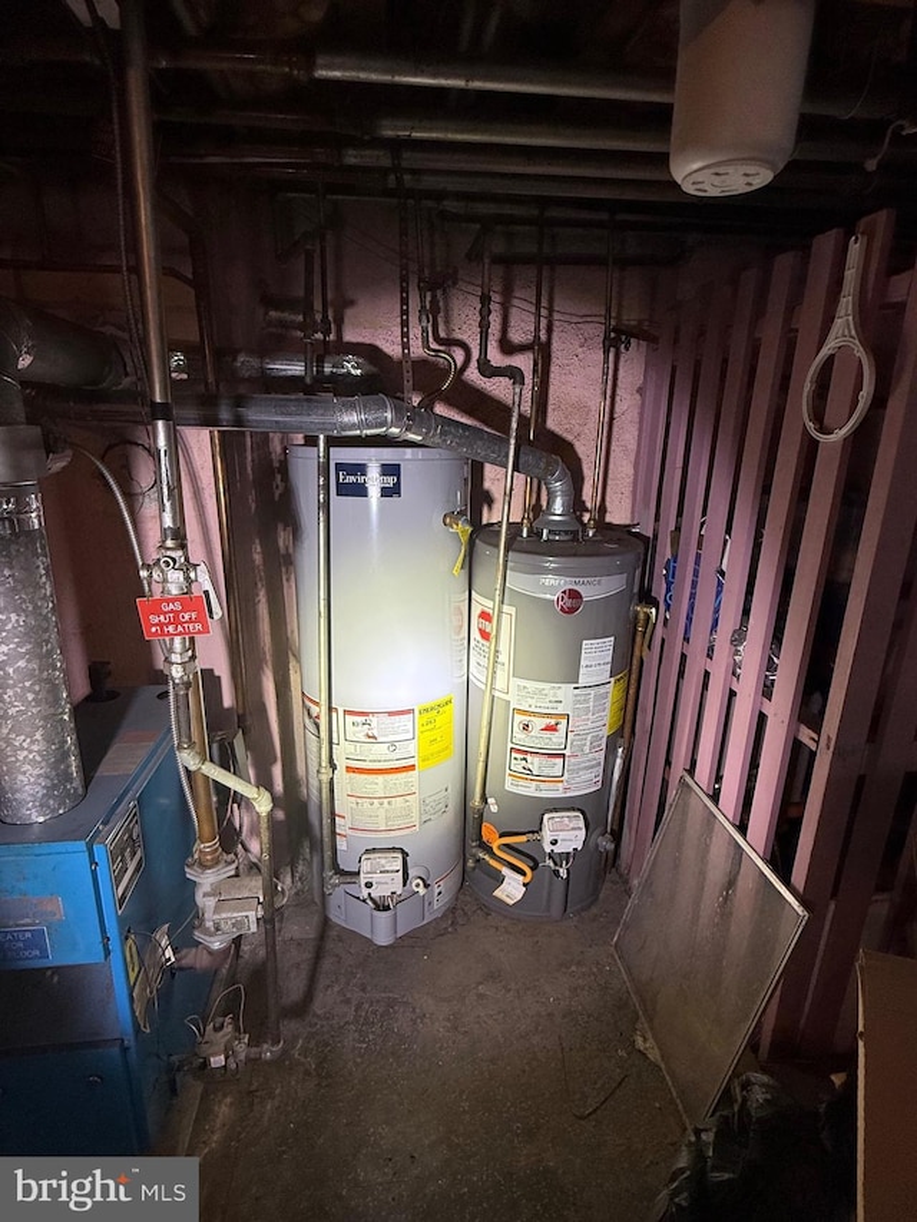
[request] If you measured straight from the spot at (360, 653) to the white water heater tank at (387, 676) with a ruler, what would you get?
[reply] About 0.10 m.
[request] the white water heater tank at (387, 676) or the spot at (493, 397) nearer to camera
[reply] The white water heater tank at (387, 676).
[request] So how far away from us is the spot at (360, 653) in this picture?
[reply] About 2.12 m.
